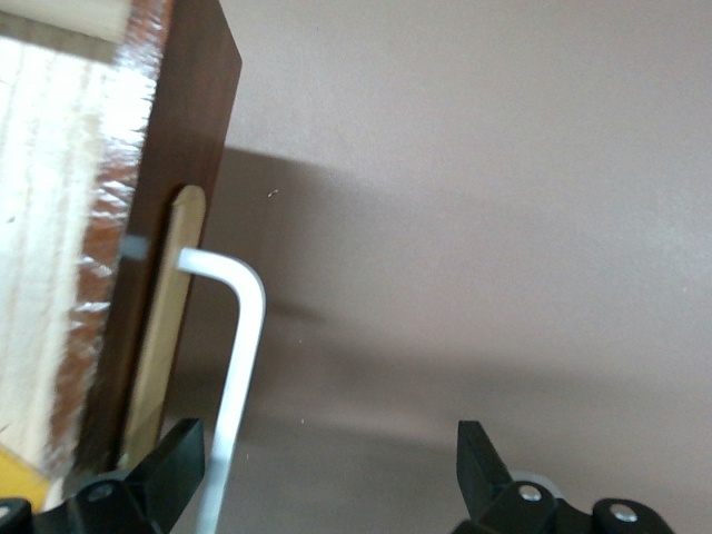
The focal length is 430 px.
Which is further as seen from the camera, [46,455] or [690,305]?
[690,305]

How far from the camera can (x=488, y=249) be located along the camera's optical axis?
28.2 centimetres

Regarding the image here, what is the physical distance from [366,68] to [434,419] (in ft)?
0.770

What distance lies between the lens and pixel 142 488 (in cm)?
11.3

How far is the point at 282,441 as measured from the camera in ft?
0.938

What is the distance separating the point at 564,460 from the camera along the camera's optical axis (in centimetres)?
28.8

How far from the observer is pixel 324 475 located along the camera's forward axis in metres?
0.287

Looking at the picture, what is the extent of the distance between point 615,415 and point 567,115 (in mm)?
202

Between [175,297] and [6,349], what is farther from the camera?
[6,349]

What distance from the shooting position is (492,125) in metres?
0.280

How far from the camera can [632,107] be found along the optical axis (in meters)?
0.280

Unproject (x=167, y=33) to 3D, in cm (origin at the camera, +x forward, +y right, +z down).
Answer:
(10.5, -4.7, -5.8)

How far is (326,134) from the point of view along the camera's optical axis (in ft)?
0.914

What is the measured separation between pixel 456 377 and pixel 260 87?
0.229 m

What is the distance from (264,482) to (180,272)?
7.96 inches

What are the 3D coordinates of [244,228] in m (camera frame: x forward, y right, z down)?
(0.280, -0.075, -0.028)

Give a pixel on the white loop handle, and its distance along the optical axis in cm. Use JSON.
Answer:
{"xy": [240, 334], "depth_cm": 14.5}

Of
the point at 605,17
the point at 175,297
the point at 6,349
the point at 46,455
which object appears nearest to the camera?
the point at 46,455
